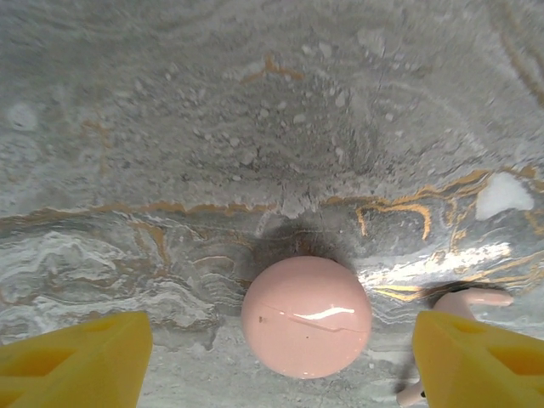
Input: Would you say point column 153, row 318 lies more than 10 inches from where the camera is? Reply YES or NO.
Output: NO
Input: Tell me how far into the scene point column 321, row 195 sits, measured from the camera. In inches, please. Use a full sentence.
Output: From the viewpoint of this photo, point column 321, row 195 is 5.0 inches away.
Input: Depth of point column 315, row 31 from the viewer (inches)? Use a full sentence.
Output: The z-distance from the camera to point column 315, row 31 is 4.3 inches.
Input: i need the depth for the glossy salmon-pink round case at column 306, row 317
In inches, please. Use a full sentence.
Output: The glossy salmon-pink round case at column 306, row 317 has a depth from the camera of 4.6 inches.
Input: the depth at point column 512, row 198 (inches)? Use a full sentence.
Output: From the lens, point column 512, row 198 is about 4.9 inches away.
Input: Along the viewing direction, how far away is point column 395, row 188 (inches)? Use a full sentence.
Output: The estimated depth of point column 395, row 188 from the camera is 4.9 inches.
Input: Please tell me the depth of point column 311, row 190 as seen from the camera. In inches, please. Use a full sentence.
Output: From where the picture was taken, point column 311, row 190 is about 5.0 inches away.
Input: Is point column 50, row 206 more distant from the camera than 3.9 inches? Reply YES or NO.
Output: YES
